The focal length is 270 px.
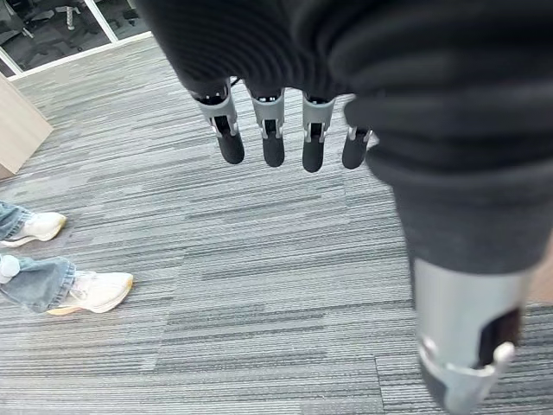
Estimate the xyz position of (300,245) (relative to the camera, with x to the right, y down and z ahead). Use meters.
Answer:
(0.043, 0.053, 0.650)

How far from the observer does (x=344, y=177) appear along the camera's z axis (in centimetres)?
75.8

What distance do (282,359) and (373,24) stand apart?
1.771 ft

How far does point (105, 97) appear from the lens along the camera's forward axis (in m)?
1.386

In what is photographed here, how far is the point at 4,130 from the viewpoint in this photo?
3.691 ft

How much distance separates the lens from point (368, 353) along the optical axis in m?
0.483

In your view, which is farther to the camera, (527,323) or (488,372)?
(527,323)

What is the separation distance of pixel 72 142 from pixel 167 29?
144.5 cm

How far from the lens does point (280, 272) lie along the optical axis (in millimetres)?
614

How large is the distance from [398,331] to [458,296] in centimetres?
49.4

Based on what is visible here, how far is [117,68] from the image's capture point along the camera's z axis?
5.211 ft

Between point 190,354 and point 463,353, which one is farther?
point 190,354

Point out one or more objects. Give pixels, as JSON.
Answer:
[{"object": "grey striped carpet floor", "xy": [260, 286]}]

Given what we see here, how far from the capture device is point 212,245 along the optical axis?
70.5 centimetres

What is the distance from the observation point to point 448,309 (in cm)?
6.9

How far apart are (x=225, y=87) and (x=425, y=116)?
83 millimetres

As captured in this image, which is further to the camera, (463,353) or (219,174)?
(219,174)

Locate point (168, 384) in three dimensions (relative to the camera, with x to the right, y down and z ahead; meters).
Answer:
(-0.221, 0.311, 0.523)
